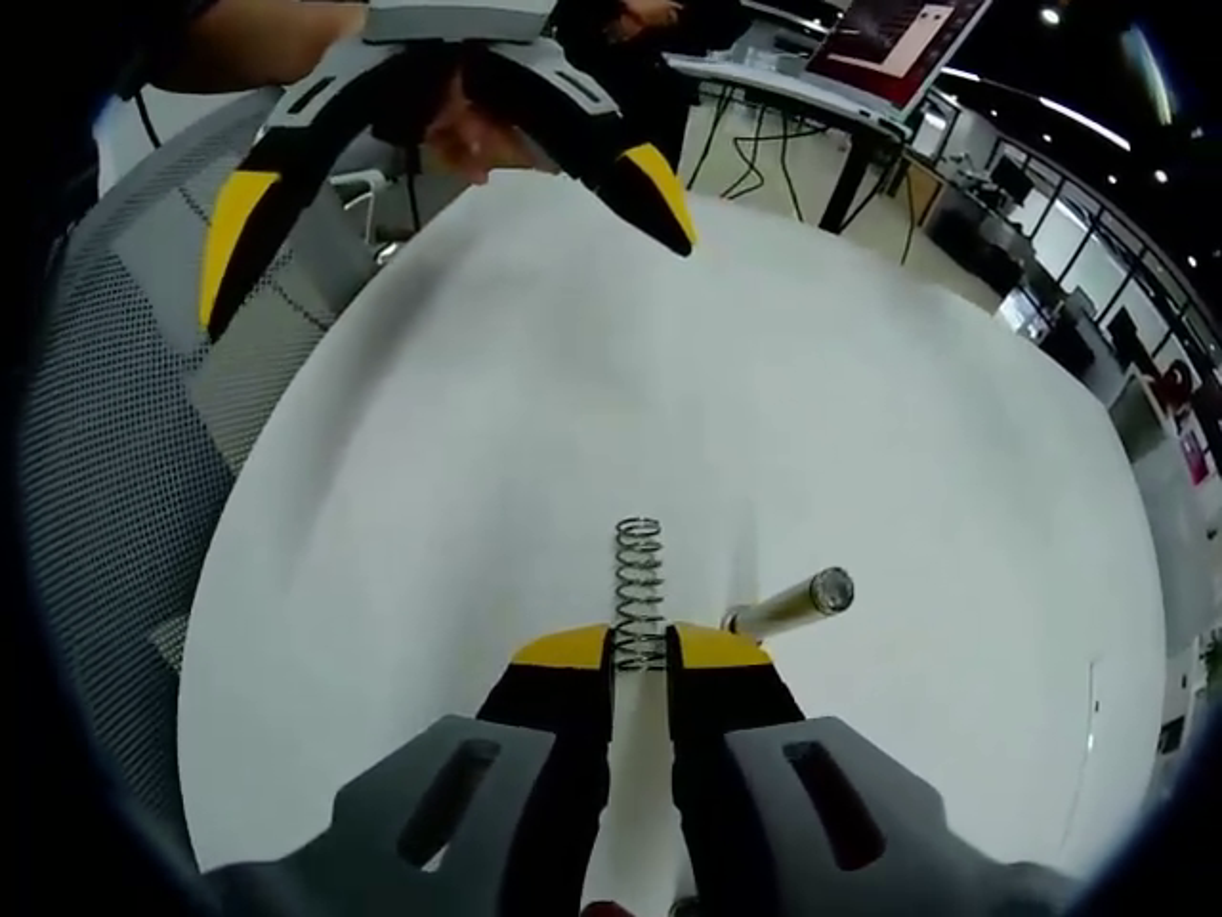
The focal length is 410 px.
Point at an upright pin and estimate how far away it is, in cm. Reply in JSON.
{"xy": [787, 608], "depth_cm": 9.1}
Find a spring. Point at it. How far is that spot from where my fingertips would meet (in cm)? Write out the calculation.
Where the fingertips would meet: at (638, 640), depth: about 12.5 cm
Spring: at (638, 574), depth: about 13.3 cm
Ahead = object depth - fingertip depth = 13.3 - 12.5 = 0.8 cm
Right of the fingertips: about 0.0 cm
Down from the fingertips: about -2.1 cm
Straight-line distance = sqrt(ahead^2 + right^2 + down^2) = sqrt(0.8^2 + 0.0^2 + (-2.1)^2) = 2.2 cm
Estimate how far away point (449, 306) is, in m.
0.199
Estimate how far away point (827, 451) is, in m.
0.175
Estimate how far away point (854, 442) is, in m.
0.182
